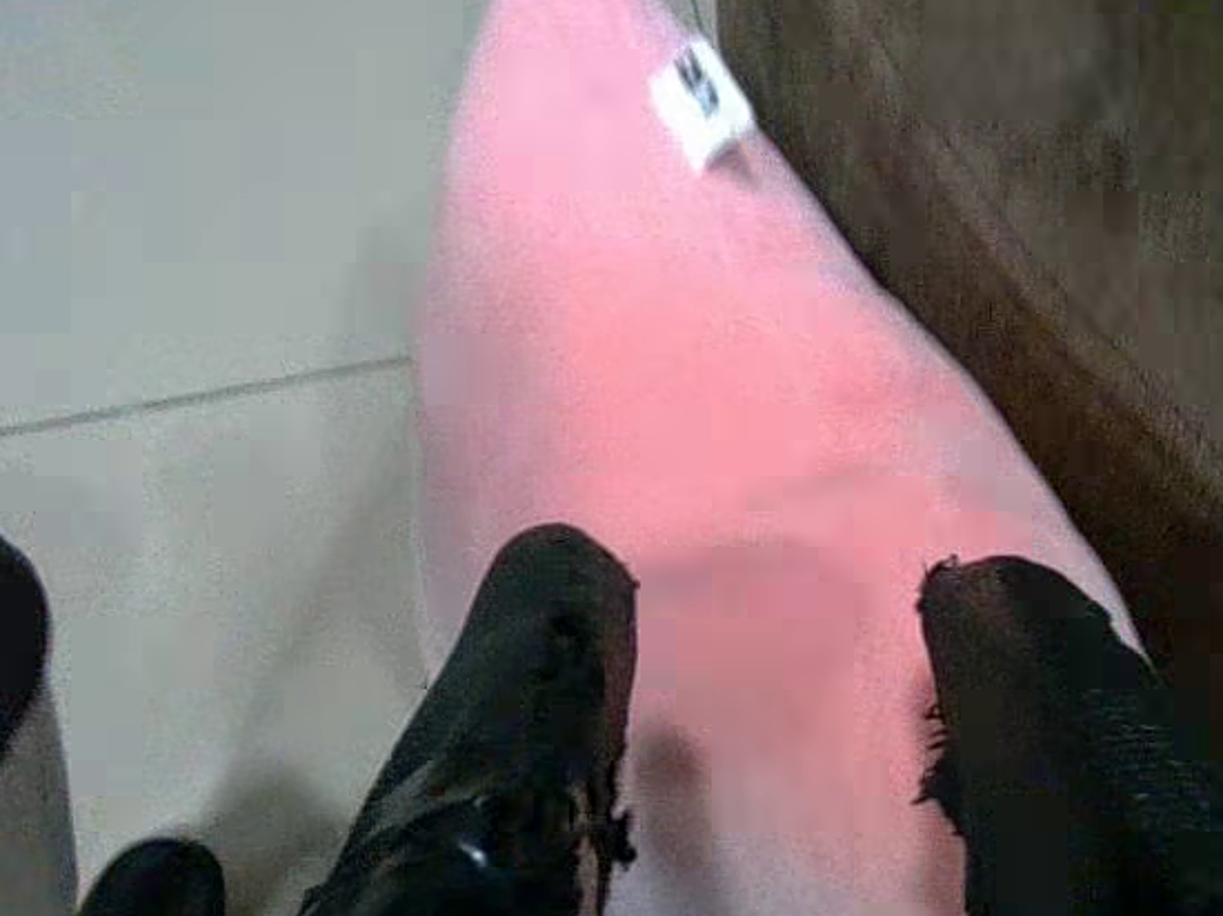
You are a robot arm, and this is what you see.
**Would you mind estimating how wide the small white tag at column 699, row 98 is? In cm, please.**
1.7 centimeters.

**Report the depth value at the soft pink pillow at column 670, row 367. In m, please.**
0.187 meters.

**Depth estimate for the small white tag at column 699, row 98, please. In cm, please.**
20.0 centimeters.

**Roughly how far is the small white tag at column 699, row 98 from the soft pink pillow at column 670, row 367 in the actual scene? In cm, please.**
6.3 centimeters.

